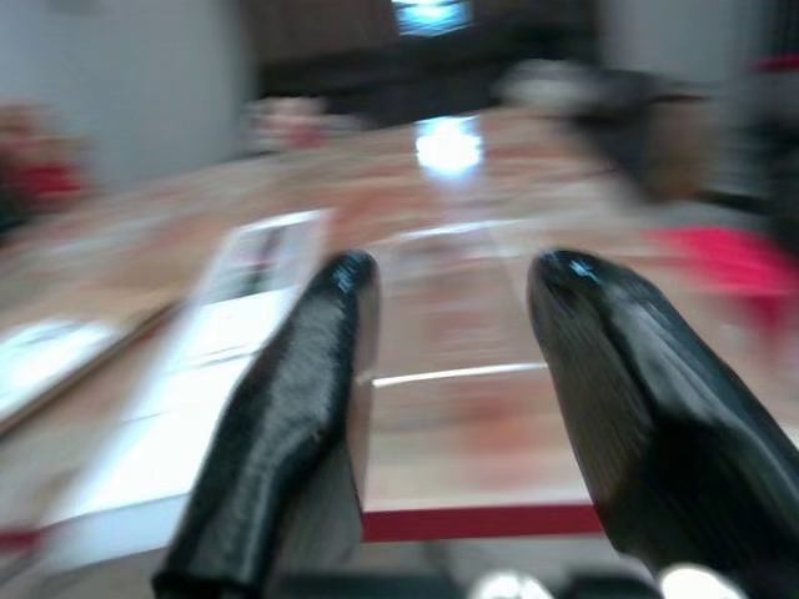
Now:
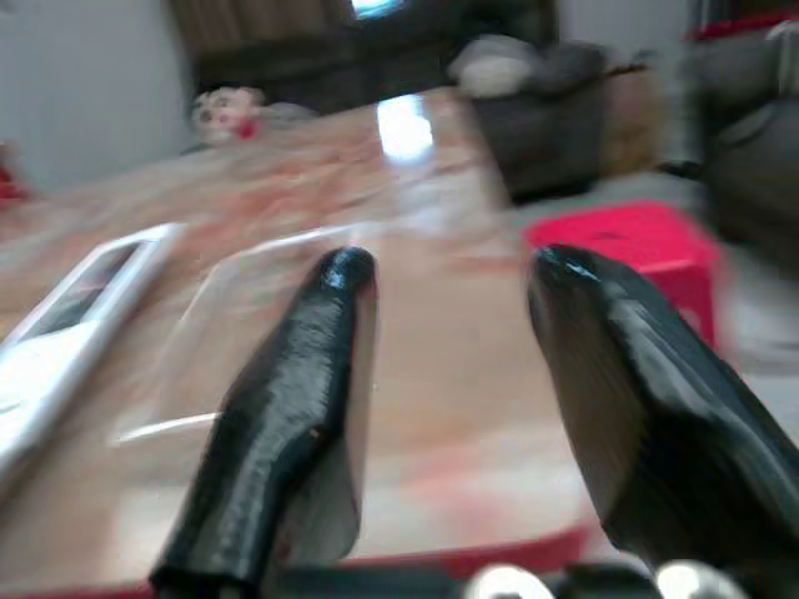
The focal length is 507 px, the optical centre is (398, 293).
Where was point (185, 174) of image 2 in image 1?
[270, 172]
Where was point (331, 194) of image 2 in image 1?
[440, 195]
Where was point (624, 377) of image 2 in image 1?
on the gripper
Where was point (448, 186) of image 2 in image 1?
[564, 193]
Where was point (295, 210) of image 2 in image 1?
[407, 208]
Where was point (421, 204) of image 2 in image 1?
[541, 208]
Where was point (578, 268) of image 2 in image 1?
on the gripper
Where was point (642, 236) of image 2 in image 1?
[708, 260]
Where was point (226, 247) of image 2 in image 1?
[348, 238]
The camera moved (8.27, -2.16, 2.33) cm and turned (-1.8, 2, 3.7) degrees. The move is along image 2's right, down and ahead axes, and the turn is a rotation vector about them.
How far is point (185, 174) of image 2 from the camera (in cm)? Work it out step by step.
Match in image 1: (270, 172)
Lens distortion: small
Corrected for the turn = (270, 172) rotated by (1.8, -2, -3.7) degrees = (242, 163)
Disparity in x = 242 - 185 = 57 px
Pixels from centre = 242 - 398 = -156 px
Depth = (focal length * move right - pixels from centre * move ahead) / disparity = (507 * 8.27 - (-156) * 2.33) / 57 = (4192.89 - (-363.48)) / 57 = 4556.37 / 57 = 79.9 cm
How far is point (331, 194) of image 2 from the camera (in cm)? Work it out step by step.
Match in image 1: (440, 195)
Lens distortion: small
Corrected for the turn = (440, 195) rotated by (1.8, -2, -3.7) degrees = (416, 177)
Disparity in x = 416 - 331 = 85 px
Pixels from centre = 416 - 398 = 18 px
Depth = (focal length * move right - pixels from centre * move ahead) / disparity = (507 * 8.27 - 18 * 2.33) / 85 = (4192.89 - 41.94) / 85 = 4150.95 / 85 = 48.8 cm
